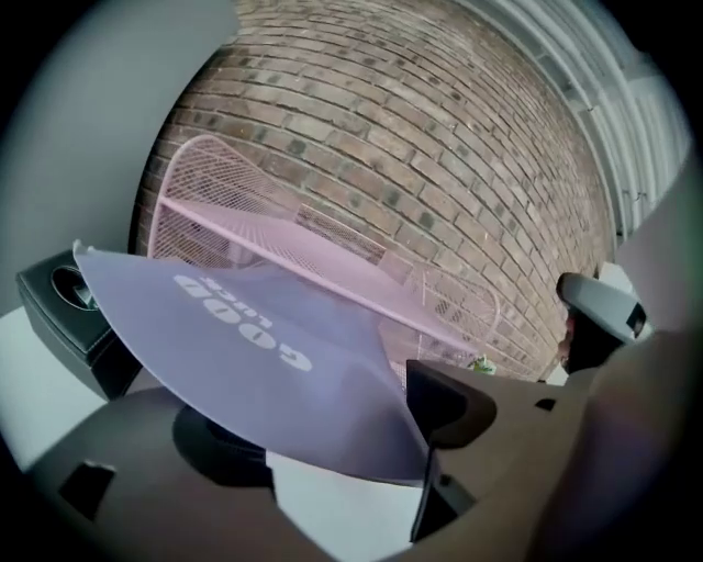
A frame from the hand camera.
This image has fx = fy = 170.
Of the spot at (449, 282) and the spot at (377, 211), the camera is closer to the spot at (377, 211).
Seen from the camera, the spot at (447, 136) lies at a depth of 32.1 cm.
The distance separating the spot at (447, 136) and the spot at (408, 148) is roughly 13.3 cm.
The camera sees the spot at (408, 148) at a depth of 33.1 cm.
